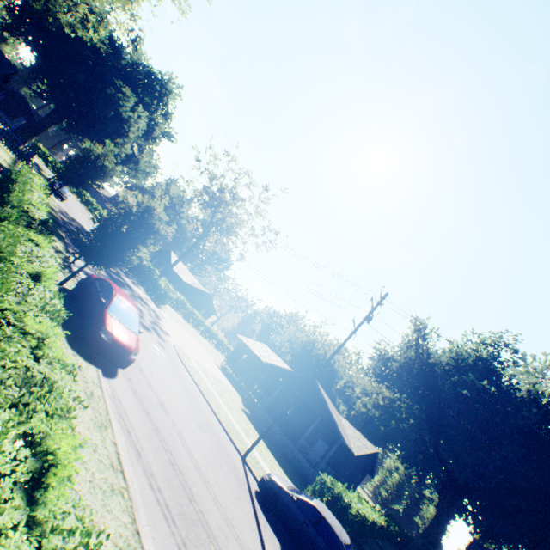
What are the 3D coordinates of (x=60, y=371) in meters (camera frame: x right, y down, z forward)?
(-2.58, 1.16, 3.31)

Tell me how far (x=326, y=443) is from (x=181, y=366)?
18.6m

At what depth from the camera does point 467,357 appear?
144 ft

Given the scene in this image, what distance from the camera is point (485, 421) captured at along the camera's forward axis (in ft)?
116

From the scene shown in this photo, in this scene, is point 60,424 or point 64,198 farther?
point 64,198

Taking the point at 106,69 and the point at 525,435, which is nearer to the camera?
the point at 525,435

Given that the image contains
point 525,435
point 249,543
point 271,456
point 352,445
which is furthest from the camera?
point 525,435

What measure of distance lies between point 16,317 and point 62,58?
48.8 meters

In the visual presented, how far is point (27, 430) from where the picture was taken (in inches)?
95.7

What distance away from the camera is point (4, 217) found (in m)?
6.91

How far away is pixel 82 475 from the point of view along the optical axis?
4.80 meters

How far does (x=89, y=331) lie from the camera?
28.6ft

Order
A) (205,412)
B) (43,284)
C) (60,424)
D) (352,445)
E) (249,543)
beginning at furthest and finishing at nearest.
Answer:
(352,445)
(205,412)
(249,543)
(43,284)
(60,424)

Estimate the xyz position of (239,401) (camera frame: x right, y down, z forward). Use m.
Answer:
(-3.45, 12.28, 26.64)

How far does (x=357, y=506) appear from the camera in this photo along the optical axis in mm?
17766

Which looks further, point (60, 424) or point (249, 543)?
point (249, 543)

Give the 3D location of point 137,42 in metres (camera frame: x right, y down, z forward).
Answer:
(-23.36, -39.62, 46.88)

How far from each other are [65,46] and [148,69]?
14645 millimetres

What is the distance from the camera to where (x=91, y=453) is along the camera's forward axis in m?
5.38

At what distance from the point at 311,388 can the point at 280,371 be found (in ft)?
12.9

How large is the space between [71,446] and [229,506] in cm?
838

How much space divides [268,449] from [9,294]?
21278 millimetres

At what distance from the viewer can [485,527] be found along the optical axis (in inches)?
1384
